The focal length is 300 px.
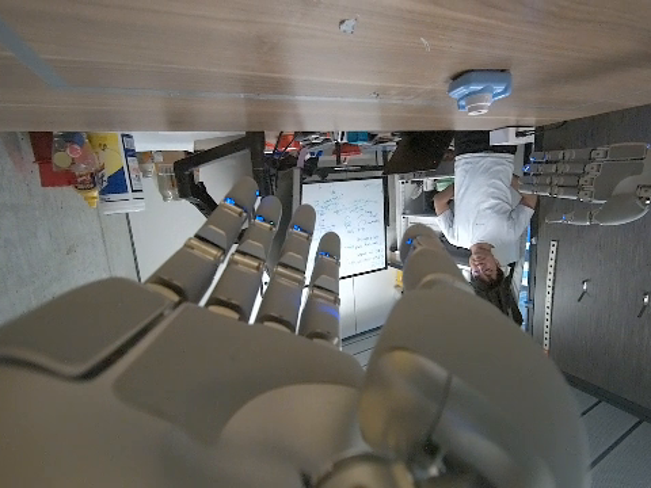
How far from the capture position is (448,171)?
237.8 cm

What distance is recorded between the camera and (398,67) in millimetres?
385

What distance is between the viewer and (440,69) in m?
0.407

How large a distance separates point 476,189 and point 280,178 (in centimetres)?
148.7

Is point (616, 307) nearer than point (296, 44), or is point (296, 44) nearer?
point (296, 44)

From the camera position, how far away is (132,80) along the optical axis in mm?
363

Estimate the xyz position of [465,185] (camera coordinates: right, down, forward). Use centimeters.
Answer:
(91.0, -35.1, 193.4)

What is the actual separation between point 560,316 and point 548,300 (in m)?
0.130

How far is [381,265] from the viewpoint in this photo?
2.821 m

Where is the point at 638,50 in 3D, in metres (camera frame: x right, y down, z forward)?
(0.417, -0.238, 0.398)

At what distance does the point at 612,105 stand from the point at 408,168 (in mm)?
556

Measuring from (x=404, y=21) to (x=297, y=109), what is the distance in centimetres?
30.0

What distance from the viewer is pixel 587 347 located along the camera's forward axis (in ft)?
6.800

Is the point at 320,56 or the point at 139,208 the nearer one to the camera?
the point at 320,56

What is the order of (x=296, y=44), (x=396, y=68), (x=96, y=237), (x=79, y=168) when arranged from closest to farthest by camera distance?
(x=296, y=44)
(x=396, y=68)
(x=79, y=168)
(x=96, y=237)

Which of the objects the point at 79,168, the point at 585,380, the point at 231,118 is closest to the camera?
the point at 231,118

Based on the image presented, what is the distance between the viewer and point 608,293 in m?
1.937

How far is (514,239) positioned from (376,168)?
4.027ft

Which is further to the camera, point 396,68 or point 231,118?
point 231,118

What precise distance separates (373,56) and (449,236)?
1.990 meters

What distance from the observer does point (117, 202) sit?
0.834 meters

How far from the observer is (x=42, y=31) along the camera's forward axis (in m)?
0.252

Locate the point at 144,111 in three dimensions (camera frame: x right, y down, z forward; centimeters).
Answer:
(-28.9, -19.5, 49.3)
